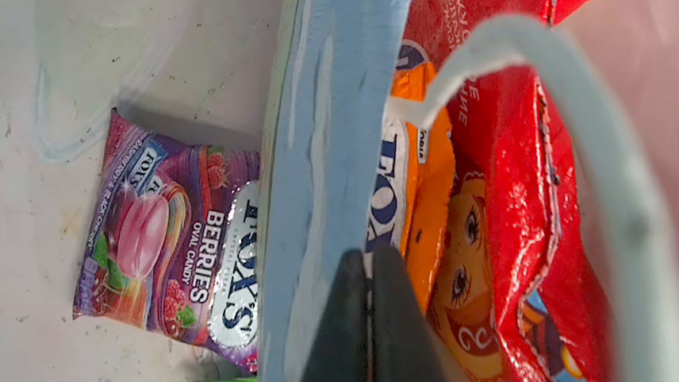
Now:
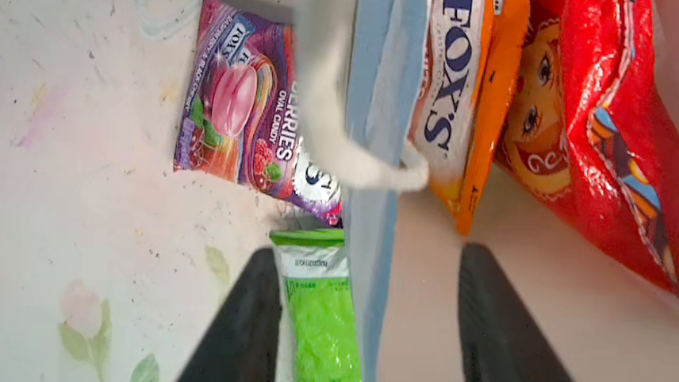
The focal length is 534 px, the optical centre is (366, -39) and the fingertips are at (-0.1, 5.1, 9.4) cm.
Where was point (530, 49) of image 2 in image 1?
[456, 201]
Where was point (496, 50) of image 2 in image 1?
[422, 205]
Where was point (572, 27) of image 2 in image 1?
[498, 205]
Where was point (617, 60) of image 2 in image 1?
[545, 245]
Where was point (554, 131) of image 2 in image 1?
[483, 303]
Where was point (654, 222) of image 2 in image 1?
out of view
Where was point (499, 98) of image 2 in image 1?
[426, 261]
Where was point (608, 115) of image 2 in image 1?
[538, 296]
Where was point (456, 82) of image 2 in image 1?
[382, 235]
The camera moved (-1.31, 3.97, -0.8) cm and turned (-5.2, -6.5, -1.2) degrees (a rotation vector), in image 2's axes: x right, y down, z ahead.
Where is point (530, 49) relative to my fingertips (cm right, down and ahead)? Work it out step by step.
Match in image 1: (456, 201)
Lens distortion: small, but non-square pixels can throw off triangulation
Depth ~ 24.4 cm
Right of the camera ~ 7.5 cm
Down from the camera ~ 3.8 cm
Offset = (right, down, depth) - fingertips = (7.5, 3.8, 24.4) - (-0.1, 5.1, 9.4) = (7.6, -1.3, 15.0) cm
Would the fingertips close on that exact spot? no
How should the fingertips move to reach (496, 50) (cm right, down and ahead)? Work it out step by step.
Match in image 1: (422, 205)
Lens distortion: small, but non-square pixels can throw off triangulation
Depth ~ 24.0 cm
Right of the camera ~ 5.9 cm
Down from the camera ~ 3.7 cm
Offset = (right, down, depth) - fingertips = (5.9, 3.7, 24.0) - (-0.1, 5.1, 9.4) = (6.0, -1.4, 14.6) cm
Would the fingertips close on that exact spot? no
